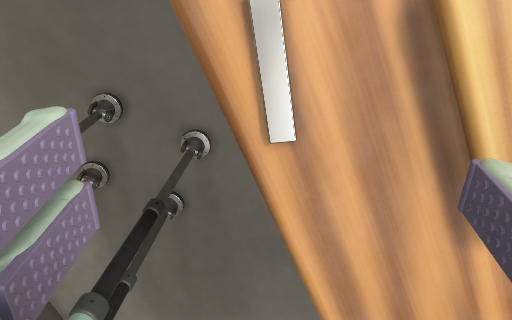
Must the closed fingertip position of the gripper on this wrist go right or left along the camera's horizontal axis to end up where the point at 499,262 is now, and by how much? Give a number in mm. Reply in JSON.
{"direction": "right", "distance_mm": 59}

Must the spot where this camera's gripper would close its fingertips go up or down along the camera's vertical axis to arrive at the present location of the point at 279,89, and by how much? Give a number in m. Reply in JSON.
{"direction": "up", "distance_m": 0.061}

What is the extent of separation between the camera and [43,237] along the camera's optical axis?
0.364 ft

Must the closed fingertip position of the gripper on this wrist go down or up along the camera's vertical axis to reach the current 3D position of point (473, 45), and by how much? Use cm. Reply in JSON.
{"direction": "up", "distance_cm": 8.1}

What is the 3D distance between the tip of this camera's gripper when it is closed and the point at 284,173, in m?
0.23

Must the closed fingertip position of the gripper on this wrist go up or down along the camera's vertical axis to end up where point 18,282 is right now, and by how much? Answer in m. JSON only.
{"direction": "down", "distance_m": 0.024}

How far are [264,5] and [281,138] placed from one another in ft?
0.35

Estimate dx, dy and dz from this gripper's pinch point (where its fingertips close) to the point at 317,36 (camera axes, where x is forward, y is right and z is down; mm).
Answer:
(179, 41, -99)

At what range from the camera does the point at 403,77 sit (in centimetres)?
31.7

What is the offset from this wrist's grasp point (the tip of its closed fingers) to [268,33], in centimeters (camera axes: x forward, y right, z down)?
(17.4, 0.4, -10.0)

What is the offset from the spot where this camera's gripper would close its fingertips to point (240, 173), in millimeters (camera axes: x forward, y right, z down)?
(1207, -56, 39)

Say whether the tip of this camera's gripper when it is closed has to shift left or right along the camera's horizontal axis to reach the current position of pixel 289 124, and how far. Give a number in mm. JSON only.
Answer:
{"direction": "right", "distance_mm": 22}

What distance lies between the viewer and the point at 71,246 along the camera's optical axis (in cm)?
12.4

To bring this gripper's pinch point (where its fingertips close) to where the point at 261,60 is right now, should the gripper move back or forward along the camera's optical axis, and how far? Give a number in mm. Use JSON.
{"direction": "forward", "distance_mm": 183}

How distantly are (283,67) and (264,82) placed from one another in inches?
0.75

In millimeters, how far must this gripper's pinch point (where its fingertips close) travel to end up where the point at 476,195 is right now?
61

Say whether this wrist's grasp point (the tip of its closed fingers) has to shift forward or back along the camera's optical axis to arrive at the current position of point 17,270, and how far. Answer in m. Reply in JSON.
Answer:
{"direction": "back", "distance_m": 0.032}

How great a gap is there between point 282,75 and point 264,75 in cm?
1.4

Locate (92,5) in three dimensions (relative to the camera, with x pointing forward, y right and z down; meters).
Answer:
(1.158, -0.463, -0.437)

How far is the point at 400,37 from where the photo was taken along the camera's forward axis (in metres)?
0.30
